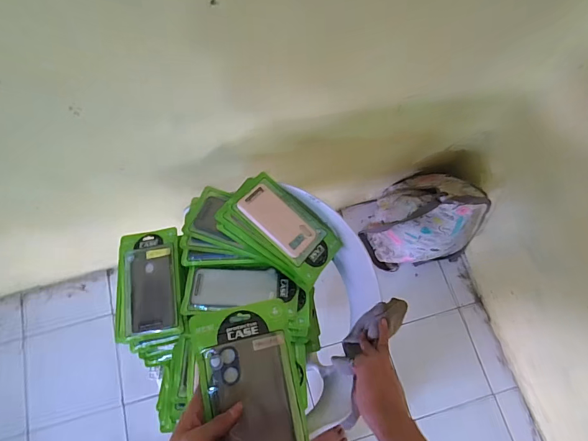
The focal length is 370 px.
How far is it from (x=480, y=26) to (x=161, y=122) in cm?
81.8

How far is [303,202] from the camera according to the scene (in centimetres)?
71.6

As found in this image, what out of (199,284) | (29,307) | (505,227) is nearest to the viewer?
(199,284)

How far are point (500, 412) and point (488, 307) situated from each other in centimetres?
34.0

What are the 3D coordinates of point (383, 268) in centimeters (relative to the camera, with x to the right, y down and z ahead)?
(33.4, 17.9, 139.4)

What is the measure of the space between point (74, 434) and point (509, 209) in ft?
5.004

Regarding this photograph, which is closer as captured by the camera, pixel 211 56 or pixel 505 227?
pixel 211 56

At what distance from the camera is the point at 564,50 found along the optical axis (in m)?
0.812

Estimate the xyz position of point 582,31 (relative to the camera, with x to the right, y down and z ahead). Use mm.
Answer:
(588, -386, 765)

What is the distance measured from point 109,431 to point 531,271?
1397mm

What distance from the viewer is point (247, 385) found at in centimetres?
42.0

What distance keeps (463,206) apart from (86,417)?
135.8 centimetres

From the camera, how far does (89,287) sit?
1349mm

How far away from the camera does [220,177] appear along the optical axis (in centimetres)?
92.0

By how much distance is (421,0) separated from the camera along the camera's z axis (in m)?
1.007

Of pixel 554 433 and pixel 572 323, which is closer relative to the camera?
pixel 572 323

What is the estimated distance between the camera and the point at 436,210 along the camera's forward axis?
3.636 ft

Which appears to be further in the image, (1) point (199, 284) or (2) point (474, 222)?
(2) point (474, 222)

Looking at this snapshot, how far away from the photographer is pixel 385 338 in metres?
0.605

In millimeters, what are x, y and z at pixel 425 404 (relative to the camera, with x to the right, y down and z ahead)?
(462, 645, 1316)

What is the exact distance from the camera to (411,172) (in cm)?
126.6

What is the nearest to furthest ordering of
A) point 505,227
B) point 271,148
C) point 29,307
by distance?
point 271,148 < point 505,227 < point 29,307

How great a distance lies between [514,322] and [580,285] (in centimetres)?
31.5
